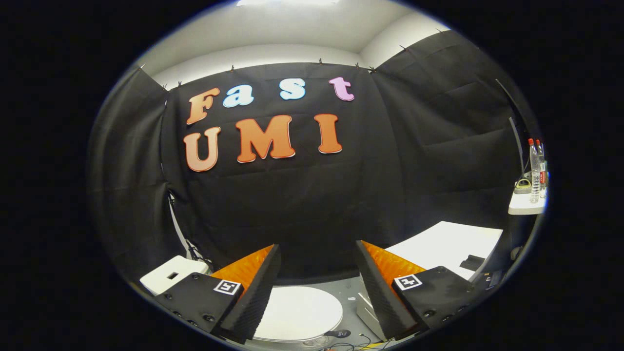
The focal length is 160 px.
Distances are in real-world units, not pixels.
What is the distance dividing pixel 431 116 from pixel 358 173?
773mm

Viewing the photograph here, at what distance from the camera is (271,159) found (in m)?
1.05

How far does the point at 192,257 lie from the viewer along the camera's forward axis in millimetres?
1020

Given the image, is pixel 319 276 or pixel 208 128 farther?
pixel 319 276

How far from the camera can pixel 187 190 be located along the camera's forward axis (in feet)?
3.43

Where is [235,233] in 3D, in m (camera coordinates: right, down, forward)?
(-0.631, 0.456, 1.066)

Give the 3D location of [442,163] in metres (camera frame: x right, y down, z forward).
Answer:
(0.851, -0.143, 0.832)

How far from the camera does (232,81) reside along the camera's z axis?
3.294ft

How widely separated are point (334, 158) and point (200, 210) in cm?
117.2

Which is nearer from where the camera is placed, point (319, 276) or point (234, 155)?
point (234, 155)

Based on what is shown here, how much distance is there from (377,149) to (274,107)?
2.821 ft

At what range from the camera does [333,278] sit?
1.21 meters

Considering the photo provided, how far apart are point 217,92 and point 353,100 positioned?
1194 mm

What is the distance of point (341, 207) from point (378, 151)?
1.839ft

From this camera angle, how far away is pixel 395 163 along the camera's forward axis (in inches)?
44.43

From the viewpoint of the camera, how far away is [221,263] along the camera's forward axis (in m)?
1.14

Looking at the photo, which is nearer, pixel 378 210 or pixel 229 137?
pixel 229 137

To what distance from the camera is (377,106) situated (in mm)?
1148

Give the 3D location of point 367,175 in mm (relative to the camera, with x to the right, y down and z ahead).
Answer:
(375, -53, 1143)

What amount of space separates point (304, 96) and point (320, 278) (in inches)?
70.19

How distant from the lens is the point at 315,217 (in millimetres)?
1104
